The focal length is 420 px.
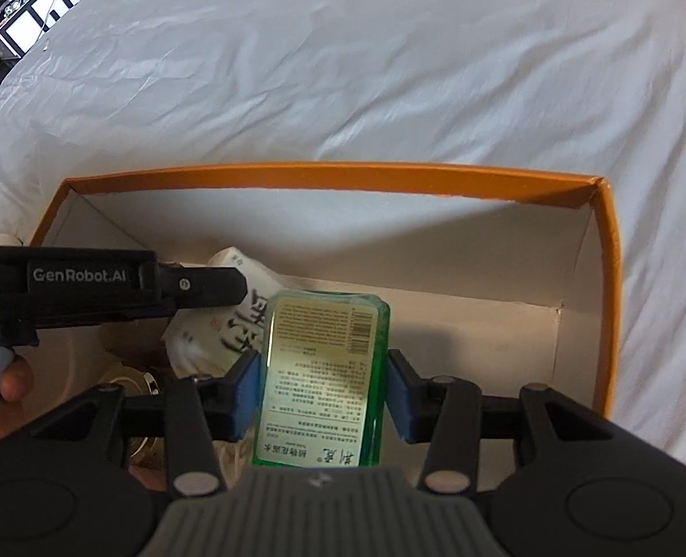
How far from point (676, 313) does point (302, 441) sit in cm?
21.9

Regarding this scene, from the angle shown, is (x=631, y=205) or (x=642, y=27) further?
(x=642, y=27)

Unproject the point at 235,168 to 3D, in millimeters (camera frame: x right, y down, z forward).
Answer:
(-46, -47, 176)

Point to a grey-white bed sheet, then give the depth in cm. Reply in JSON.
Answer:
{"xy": [388, 73], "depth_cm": 34.7}

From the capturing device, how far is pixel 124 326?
252 mm

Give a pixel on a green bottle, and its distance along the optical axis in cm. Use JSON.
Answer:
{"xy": [325, 376], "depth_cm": 13.1}

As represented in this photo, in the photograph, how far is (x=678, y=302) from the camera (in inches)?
7.67

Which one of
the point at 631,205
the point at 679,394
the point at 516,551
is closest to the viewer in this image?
the point at 516,551

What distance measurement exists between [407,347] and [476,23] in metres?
0.32

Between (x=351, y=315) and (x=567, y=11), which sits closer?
(x=351, y=315)

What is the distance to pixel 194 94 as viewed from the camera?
0.43 metres

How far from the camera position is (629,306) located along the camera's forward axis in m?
0.21

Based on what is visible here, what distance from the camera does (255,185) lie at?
0.18m

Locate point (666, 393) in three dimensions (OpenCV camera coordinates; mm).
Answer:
(177, 65, 178)

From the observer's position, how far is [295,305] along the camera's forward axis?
5.41 inches

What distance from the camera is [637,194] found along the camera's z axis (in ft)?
0.76

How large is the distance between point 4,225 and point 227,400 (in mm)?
588

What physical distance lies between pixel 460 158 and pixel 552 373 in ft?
0.53

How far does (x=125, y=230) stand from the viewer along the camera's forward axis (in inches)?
11.07
